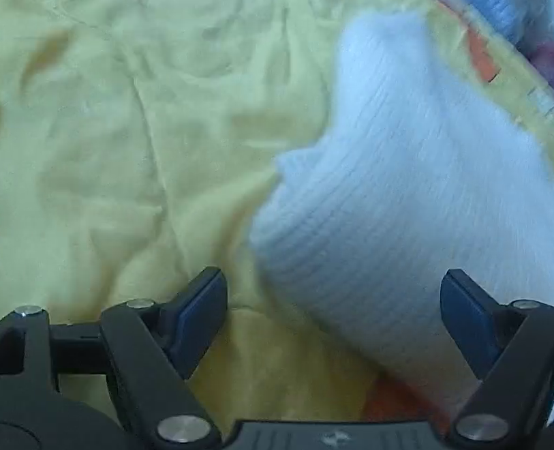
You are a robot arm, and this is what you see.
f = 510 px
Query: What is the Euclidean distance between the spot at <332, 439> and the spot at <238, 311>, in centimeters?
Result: Around 9.7 cm.
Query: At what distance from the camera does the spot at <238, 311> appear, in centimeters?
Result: Maybe 15.7 cm.
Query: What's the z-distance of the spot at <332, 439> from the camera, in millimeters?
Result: Depth: 62 mm.
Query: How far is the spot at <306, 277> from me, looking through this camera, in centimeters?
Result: Looks like 15.7 cm.
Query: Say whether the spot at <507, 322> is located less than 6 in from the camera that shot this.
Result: yes
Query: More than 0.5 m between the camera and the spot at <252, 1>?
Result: no
